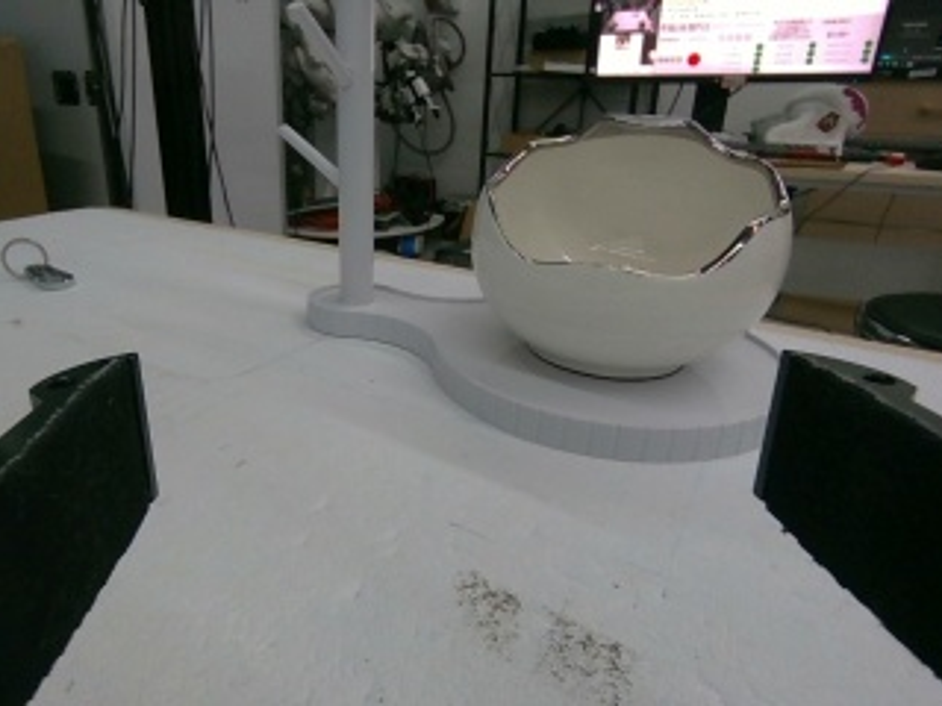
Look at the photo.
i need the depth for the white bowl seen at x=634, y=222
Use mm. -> roughly 318 millimetres
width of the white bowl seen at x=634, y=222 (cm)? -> roughly 12.3 centimetres
